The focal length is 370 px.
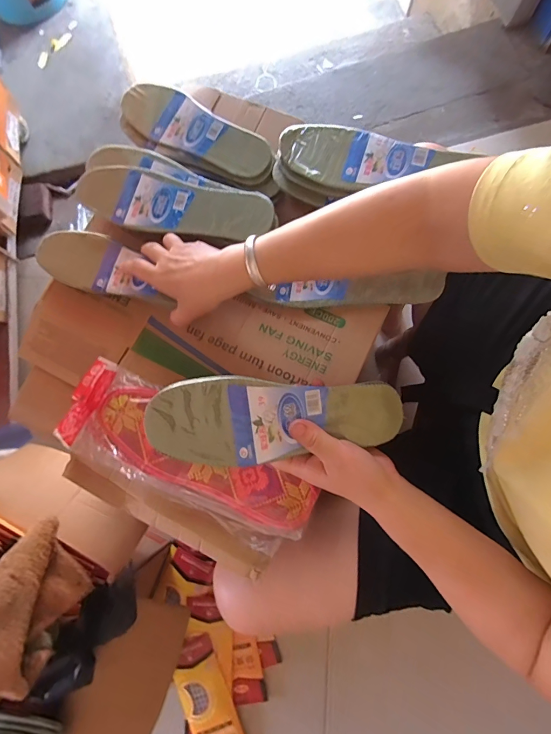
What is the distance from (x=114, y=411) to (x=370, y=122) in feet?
3.785

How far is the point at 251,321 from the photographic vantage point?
0.463 meters

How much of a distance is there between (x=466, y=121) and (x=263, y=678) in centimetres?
154.6

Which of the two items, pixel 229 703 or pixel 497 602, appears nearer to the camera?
pixel 497 602

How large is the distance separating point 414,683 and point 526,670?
0.839m

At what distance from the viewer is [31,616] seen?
0.481 meters

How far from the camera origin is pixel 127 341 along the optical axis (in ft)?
1.565

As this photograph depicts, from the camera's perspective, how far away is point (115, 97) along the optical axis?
3.691ft

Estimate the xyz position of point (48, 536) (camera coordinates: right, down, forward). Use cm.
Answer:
(-33.2, 24.8, 53.9)

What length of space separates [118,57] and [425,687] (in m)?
1.952

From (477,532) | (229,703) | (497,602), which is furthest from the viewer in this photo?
(229,703)

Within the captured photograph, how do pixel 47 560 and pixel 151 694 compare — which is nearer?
pixel 47 560

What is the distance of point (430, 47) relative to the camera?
44.92 inches

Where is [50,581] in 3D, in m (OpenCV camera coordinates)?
(-0.321, 0.307, 0.526)

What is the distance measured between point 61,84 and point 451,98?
117.9cm

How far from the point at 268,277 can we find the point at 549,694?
429 millimetres

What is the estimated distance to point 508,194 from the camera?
0.789 ft

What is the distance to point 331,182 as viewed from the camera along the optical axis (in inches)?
16.35

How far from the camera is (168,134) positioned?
0.479 metres

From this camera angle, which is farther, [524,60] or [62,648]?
[524,60]

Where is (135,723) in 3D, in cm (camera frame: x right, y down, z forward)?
(-23.3, 59.4, 61.4)

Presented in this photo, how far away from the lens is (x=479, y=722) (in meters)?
0.911

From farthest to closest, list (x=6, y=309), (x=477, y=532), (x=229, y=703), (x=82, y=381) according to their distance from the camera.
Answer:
(x=6, y=309)
(x=229, y=703)
(x=82, y=381)
(x=477, y=532)
